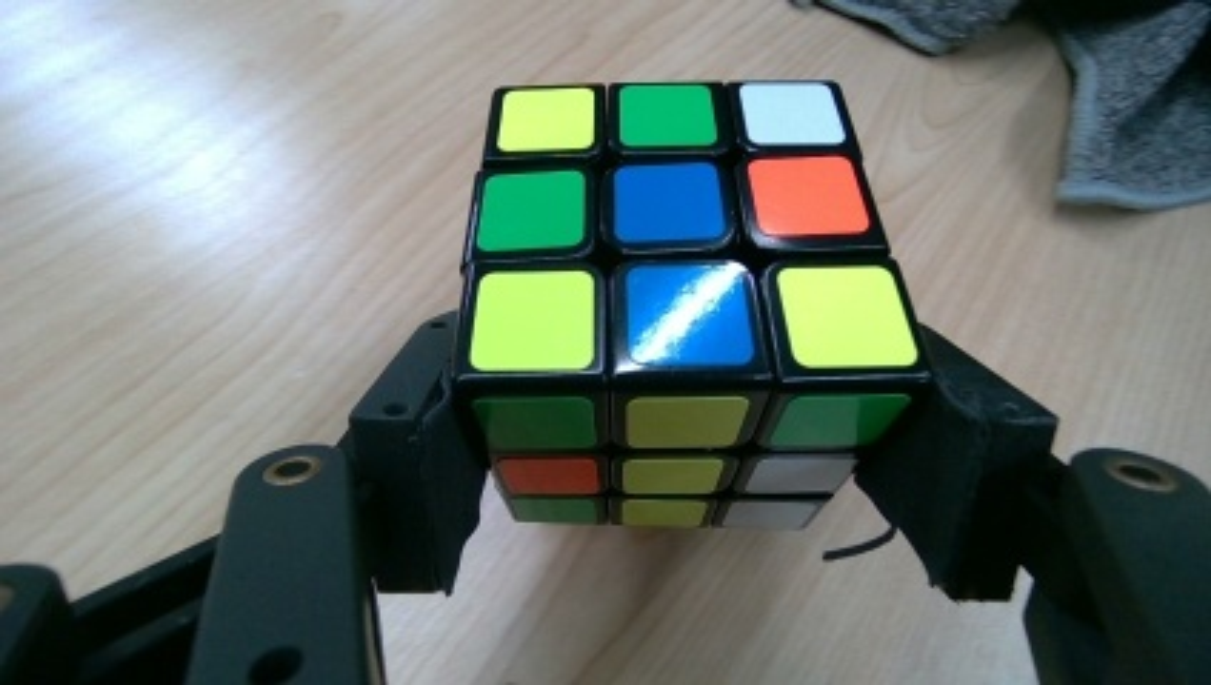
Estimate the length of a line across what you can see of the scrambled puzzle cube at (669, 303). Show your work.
Physical size ≈ 5.1 cm
Endpoints: (464, 303), (909, 303)
Size in the image = 909 - 464 = 445 px
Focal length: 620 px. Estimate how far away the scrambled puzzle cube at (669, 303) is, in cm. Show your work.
Distance = focal length · physical size / size in the image = 620 · 5.1 / 445 = 7.1 cm
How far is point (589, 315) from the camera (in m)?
0.069
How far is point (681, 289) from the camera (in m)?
0.071
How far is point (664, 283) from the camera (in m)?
0.072
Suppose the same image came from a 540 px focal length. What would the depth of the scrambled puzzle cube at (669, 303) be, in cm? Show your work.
Distance = focal length · physical size / size in the image = 540 · 5.1 / 445 = 6.2 cm
